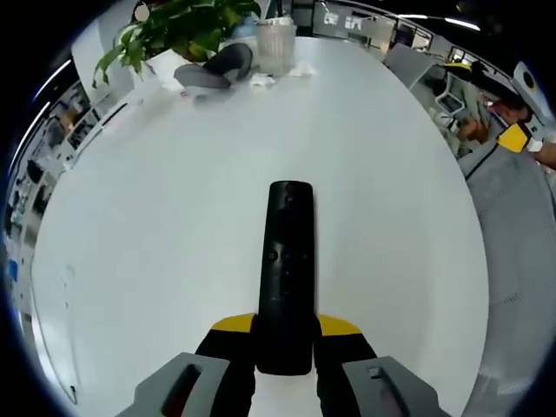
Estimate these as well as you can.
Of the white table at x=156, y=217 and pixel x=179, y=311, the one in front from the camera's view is pixel x=179, y=311.
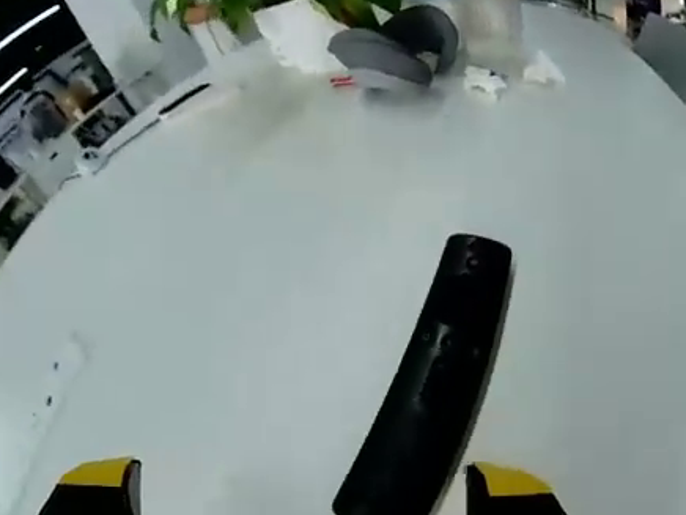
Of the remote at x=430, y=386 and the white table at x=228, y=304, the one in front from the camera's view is the remote.
